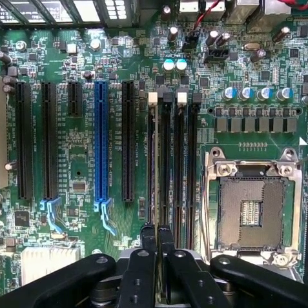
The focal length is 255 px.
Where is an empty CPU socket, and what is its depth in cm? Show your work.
Position in the image: (251, 210)
Edge pixels: (251, 249), (253, 178)
Size in the image = √((253 - 251)² + (249 - 178)²) = 71 px
Real size ≈ 5.7 cm
Distance from the camera = focal length × real size / size in the image = 255 × 5.7 / 71 = 20.5 cm
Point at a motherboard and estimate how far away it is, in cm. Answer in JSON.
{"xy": [83, 188], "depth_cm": 20.3}
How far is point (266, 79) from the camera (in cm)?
19.1
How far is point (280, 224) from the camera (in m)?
0.20
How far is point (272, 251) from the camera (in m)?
0.20
